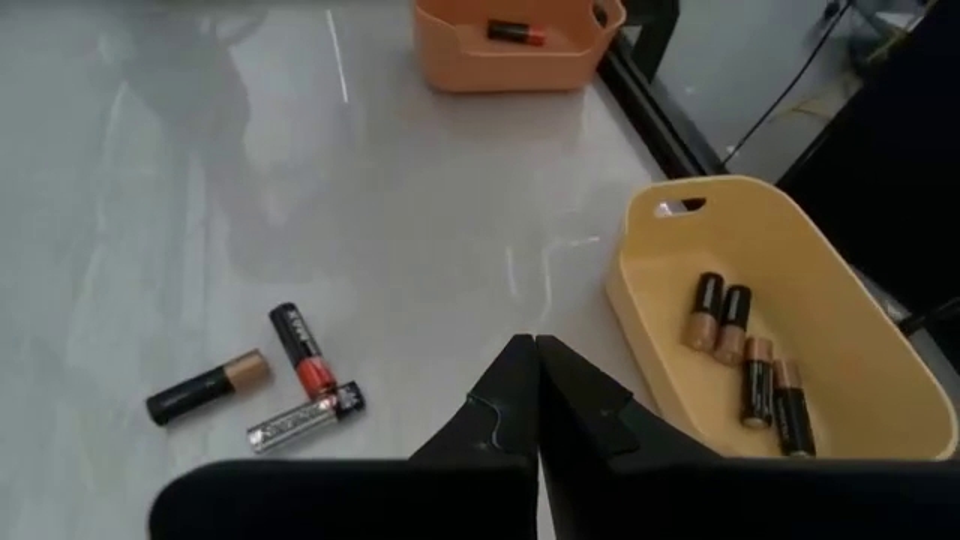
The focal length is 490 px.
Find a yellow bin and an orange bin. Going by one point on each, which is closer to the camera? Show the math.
Yellow bin: pixel (855, 324), depth ≈ 22.9 cm
Orange bin: pixel (449, 54), depth ≈ 33.6 cm
Depths: 22.9 < 33.6
Closer to the camera: yellow bin
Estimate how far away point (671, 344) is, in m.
0.264
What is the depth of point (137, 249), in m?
0.258
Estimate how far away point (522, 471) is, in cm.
3.5
